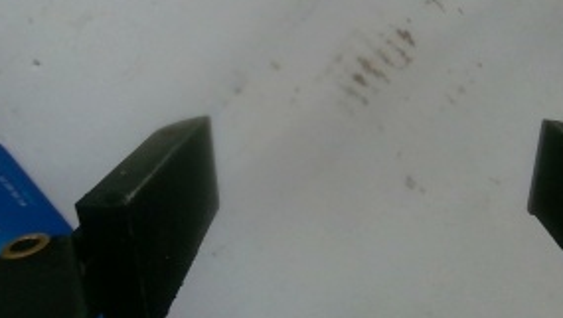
Checking: how far is the smudges at <372, 64> from my camera right now? Answer in a sentence.
The depth is 295 millimeters.
distance the smudges at <372, 64> and the white sheet at <328, 269>
Tell me briefly.
Roughly 146 millimeters.
Can you tell how far the white sheet at <328, 269> is from the camera? Answer in a sentence.
It's about 298 millimeters away.
What's the camera depth reading for the point at <36, 107>? Answer in a sentence.
I'd estimate 328 millimeters.
Along the viewing direction, how far away is the point at <417, 40>? Tell me briefly.
Depth: 291 millimeters.
Say how far the point at <36, 107> is from the point at <512, 72>. Tell me briefly.
roughly 341 millimeters
Can you tell how far the point at <301, 81> is from the camera? Tell me briefly.
302 millimeters or so.
How long would a straight line from the point at <417, 40> to the point at <97, 68> be? Tell me briefly.
~231 millimeters
